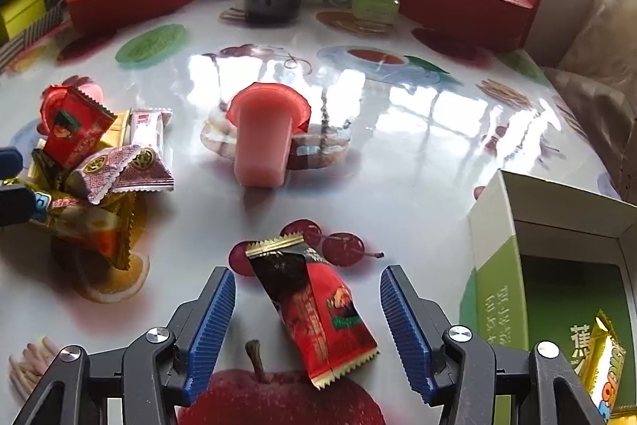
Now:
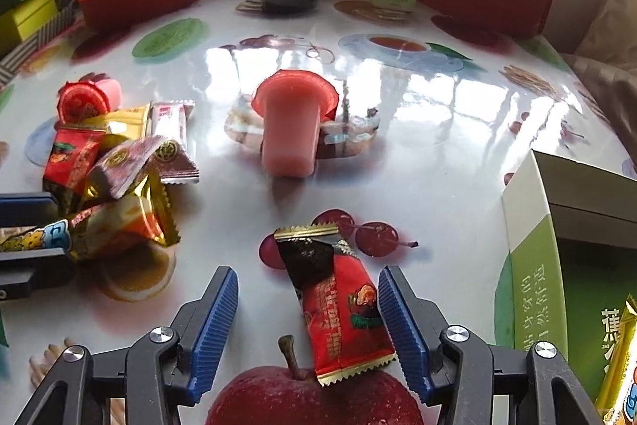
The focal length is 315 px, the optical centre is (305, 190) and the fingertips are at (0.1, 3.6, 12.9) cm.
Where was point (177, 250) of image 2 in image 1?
[151, 254]
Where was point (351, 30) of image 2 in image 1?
[331, 42]
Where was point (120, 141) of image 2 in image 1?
[99, 147]
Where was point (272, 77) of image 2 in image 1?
[246, 89]
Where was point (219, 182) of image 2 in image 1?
[193, 190]
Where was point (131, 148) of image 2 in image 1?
[109, 156]
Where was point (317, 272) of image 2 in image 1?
[292, 282]
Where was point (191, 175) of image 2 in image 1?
[166, 184]
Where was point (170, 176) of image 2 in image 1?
[146, 184]
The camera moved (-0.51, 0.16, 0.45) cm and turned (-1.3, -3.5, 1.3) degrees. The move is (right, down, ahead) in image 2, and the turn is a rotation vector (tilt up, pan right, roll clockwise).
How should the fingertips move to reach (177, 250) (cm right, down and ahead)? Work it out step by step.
Match in image 1: (151, 254)
Lens distortion: too large to triangulate
Depth by eye ≈ 13.5 cm
Right of the camera ≈ -5.9 cm
Down from the camera ≈ 2.7 cm
From the fingertips = (right, down, depth) - fingertips = (-5.9, 2.7, 13.5) - (0.1, 3.6, 12.9) = (-6.0, -0.9, 0.6) cm
Between the fingers? no
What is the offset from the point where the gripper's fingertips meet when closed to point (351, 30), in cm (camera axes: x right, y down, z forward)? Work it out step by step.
Match in image 1: (331, 42)
Lens distortion: too large to triangulate
Depth by eye ≈ 26.7 cm
Right of the camera ≈ 4.4 cm
Down from the camera ≈ -15.0 cm
From the fingertips = (right, down, depth) - fingertips = (4.4, -15.0, 26.7) - (0.1, 3.6, 12.9) = (4.3, -18.6, 13.8) cm
Between the fingers? no
